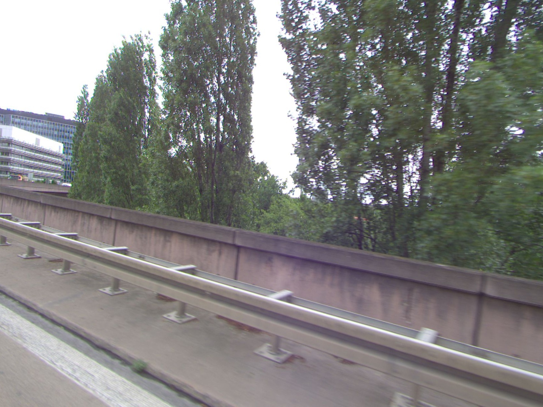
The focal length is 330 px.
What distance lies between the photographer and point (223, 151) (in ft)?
51.8

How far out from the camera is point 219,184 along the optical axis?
1426cm

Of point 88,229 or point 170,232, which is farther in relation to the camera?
point 88,229

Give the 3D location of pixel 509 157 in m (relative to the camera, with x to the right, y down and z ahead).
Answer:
(2.90, -0.54, 4.00)

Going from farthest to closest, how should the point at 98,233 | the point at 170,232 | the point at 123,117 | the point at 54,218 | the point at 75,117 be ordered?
the point at 75,117 → the point at 123,117 → the point at 54,218 → the point at 98,233 → the point at 170,232

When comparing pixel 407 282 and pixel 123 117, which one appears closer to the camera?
pixel 407 282

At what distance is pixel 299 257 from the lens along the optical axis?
13.5ft

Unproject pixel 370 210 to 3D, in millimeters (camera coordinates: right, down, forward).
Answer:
(2127, 137, 7103)

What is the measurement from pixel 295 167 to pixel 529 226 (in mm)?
4307

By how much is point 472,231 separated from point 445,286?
91 cm

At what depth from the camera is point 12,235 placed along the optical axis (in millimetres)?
5741

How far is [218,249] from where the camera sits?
495 cm

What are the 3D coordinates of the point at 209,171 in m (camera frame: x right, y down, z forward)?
(-2.64, -1.30, 14.54)

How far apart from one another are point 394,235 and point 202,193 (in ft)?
34.2

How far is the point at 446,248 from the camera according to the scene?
4.20 metres

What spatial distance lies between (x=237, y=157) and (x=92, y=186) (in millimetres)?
23004

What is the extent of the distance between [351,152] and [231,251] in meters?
2.23

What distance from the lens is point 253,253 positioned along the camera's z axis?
15.2ft

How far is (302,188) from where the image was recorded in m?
7.94

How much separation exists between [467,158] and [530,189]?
1508 mm

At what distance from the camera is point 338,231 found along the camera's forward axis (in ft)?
20.0

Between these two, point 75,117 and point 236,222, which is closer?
point 236,222

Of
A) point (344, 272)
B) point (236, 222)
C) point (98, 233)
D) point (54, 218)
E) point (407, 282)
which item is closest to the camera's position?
point (407, 282)
